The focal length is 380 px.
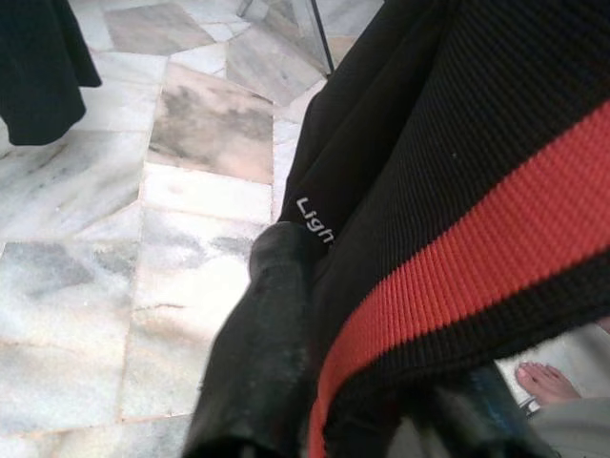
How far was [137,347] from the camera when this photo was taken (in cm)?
70.0

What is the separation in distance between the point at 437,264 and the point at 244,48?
4.115 feet

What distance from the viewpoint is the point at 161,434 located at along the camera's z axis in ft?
2.107

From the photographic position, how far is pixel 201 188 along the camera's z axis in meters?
0.883

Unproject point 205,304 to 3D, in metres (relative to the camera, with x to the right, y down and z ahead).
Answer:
(-0.202, 0.139, 0.759)

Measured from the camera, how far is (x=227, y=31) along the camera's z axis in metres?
1.179

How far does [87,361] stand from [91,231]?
0.265 meters

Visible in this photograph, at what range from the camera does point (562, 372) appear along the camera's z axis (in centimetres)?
82.8

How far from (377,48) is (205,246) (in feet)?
2.545

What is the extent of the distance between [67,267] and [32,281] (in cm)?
6.1

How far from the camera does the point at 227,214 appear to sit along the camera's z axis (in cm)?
86.3

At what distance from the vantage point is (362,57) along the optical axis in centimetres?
8.4

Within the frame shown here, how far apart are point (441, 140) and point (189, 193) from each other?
86.6 centimetres

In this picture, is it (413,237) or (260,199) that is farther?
(260,199)

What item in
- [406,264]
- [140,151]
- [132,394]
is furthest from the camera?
[140,151]

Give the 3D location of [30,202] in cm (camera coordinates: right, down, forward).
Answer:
(-58.8, -6.9, 80.2)

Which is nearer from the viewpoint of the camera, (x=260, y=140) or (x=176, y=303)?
(x=176, y=303)

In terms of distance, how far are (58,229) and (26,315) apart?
0.593 feet

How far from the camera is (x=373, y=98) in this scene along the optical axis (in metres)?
0.084

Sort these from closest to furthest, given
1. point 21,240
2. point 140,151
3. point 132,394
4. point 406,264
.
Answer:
1. point 406,264
2. point 132,394
3. point 21,240
4. point 140,151

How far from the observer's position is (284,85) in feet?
3.596

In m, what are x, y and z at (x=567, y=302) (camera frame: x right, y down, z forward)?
(0.039, 0.010, 0.057)

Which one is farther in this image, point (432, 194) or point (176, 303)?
point (176, 303)
